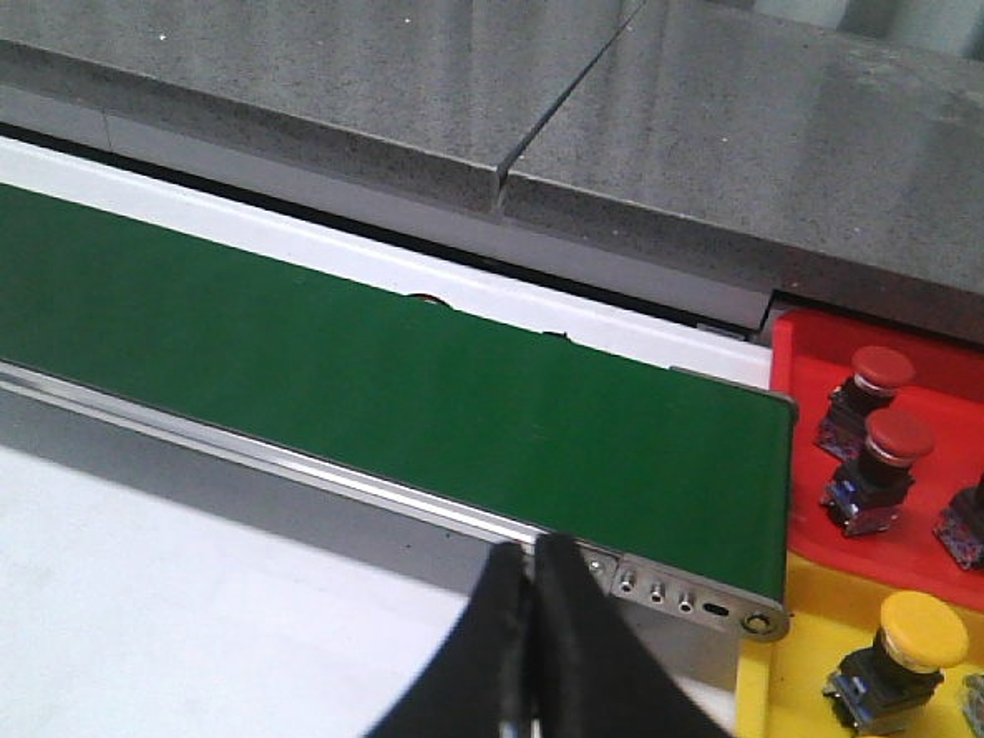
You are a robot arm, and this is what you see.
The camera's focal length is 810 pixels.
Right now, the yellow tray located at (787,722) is 34 cm from the gripper tips.
